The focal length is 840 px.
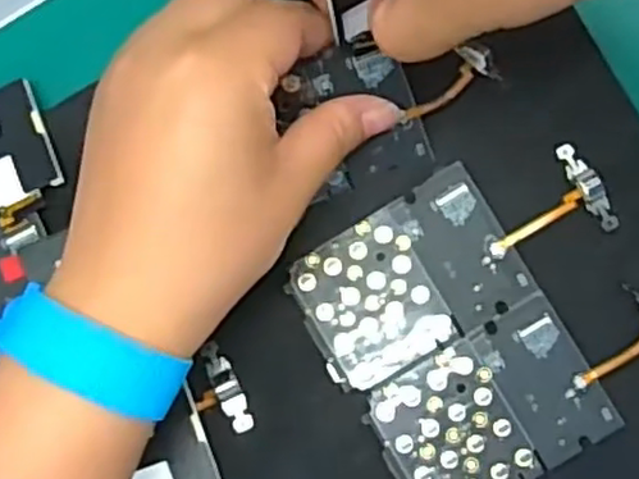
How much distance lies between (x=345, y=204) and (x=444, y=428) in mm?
90

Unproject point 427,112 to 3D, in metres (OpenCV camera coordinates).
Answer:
(0.039, -0.046, 0.305)

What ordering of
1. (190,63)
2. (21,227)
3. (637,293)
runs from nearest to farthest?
1. (190,63)
2. (637,293)
3. (21,227)

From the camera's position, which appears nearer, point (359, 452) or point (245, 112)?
point (245, 112)

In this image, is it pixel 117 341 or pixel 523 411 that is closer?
pixel 117 341

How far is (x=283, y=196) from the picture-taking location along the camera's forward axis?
271 mm

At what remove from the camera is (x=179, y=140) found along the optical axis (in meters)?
0.246

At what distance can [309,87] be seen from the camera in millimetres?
299

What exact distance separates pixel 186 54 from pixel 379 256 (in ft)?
0.341

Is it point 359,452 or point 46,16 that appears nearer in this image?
point 359,452

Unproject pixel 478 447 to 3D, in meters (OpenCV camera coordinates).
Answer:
(0.057, 0.075, 0.296)

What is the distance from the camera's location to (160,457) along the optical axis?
1.031 feet

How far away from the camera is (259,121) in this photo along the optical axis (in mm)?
254

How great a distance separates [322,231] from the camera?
315mm

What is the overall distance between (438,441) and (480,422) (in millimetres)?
17

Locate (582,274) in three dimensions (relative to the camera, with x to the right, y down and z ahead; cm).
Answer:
(9.5, 1.3, 29.6)

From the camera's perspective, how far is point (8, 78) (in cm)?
35.4

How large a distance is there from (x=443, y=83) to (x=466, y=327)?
8.9cm

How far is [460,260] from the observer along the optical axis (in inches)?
11.95

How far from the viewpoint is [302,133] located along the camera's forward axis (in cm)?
27.8

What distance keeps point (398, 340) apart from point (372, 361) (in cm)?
1.3

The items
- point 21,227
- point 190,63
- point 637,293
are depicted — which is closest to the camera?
point 190,63
